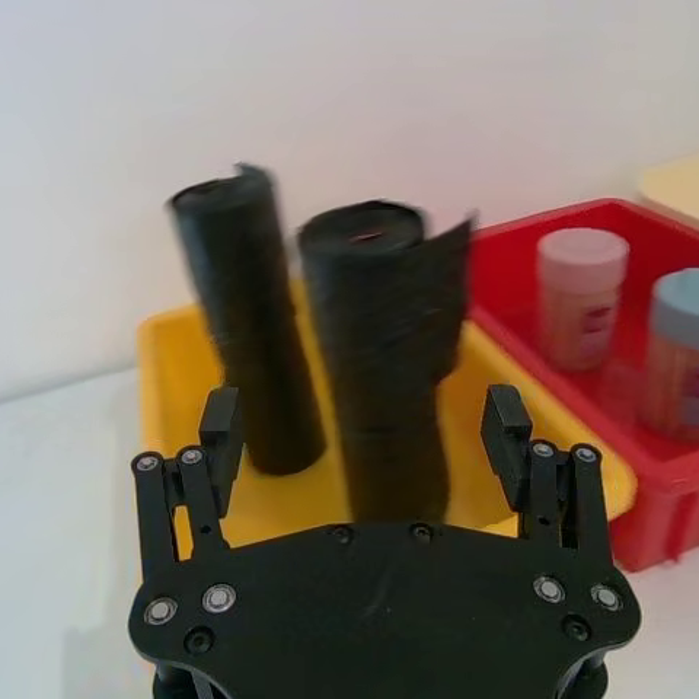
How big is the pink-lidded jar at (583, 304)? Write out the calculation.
Physical span ≈ 8.8 cm
Edges: (583, 229), (583, 369)
Span in pixels = 369 - 229 = 140 px
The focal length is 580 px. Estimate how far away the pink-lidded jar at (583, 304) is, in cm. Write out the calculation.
Distance from the camera = focal length · physical span / span in pixels = 580 · 8.8 / 140 = 36.5 cm
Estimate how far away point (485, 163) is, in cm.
47.4
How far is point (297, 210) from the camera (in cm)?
44.1
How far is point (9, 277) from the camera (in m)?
0.40
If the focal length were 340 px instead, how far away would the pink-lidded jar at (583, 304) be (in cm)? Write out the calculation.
Distance from the camera = focal length · physical span / span in pixels = 340 · 8.8 / 140 = 21.4 cm
